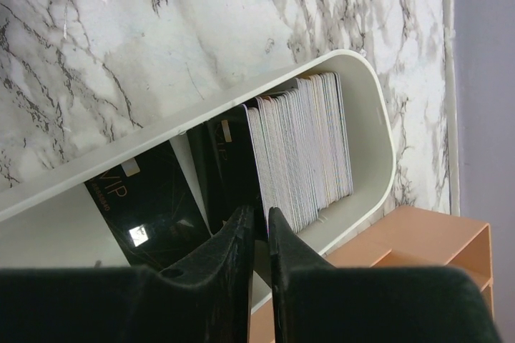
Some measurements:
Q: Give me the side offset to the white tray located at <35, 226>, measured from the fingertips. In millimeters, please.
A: 123 mm left
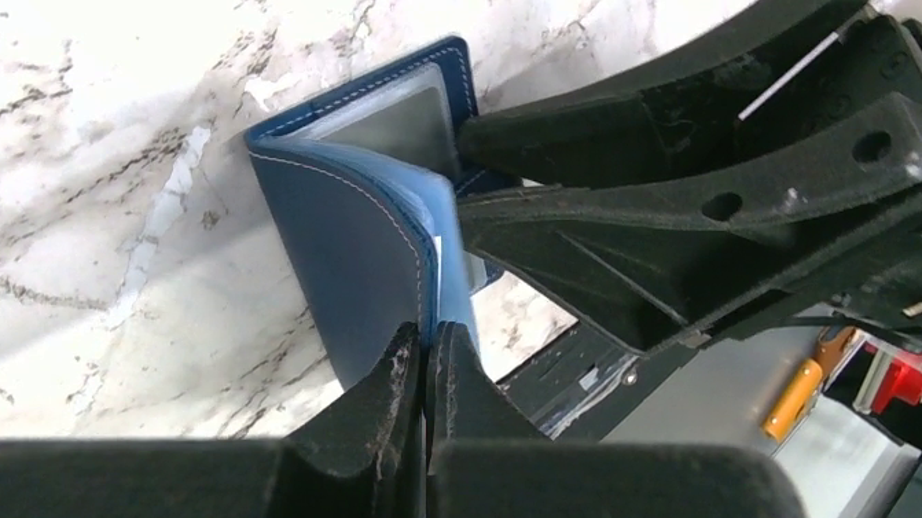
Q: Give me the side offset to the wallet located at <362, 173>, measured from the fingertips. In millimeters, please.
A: 16 mm left
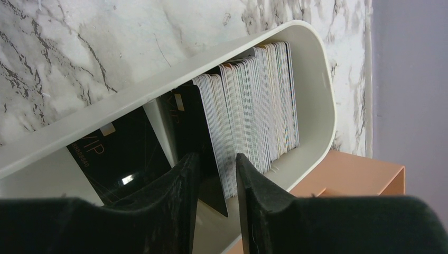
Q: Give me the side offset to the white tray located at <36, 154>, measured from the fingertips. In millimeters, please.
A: 64 mm left
